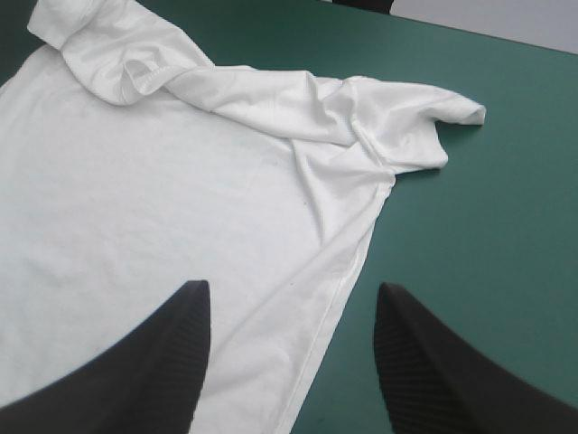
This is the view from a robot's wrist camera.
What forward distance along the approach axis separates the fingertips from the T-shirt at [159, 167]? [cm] 40.1
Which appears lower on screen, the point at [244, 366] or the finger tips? the point at [244, 366]
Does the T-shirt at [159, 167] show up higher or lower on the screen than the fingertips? higher
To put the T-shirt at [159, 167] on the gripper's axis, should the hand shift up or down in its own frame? down
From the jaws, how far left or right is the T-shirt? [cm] 15.4 left
